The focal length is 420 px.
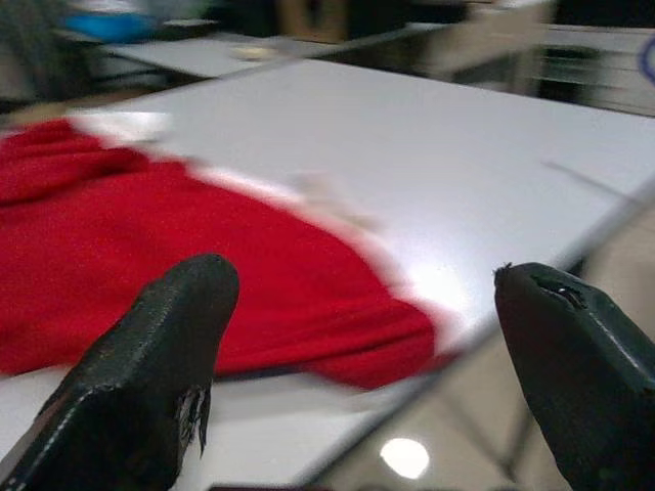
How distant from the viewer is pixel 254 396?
206 millimetres

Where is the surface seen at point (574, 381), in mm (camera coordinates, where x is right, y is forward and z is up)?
(41, 70, -23)

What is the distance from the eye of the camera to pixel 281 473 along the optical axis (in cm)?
17.8

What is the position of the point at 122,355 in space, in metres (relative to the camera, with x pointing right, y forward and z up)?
(-0.030, 0.061, -0.016)

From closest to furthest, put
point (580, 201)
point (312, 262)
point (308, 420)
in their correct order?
point (308, 420), point (312, 262), point (580, 201)

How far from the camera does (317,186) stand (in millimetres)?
431

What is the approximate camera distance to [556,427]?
75 mm

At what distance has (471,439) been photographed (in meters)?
0.912

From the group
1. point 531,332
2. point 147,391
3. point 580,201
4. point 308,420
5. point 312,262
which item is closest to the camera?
point 147,391

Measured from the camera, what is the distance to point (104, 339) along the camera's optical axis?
0.064m

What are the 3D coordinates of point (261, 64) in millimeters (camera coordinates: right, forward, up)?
(-149, 927, 404)

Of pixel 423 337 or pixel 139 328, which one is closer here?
pixel 139 328

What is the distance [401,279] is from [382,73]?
2.100ft

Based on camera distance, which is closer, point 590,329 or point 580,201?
point 590,329

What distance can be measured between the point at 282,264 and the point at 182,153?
324 mm

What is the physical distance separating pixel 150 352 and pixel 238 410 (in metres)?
0.154

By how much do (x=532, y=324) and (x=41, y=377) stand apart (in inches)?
9.70

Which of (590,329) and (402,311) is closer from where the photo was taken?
(590,329)

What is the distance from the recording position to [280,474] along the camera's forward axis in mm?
177

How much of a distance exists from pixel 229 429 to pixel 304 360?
0.048 meters

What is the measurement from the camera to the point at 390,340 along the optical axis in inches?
8.98

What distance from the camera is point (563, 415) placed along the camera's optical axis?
73 millimetres

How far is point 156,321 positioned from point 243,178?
0.409 meters
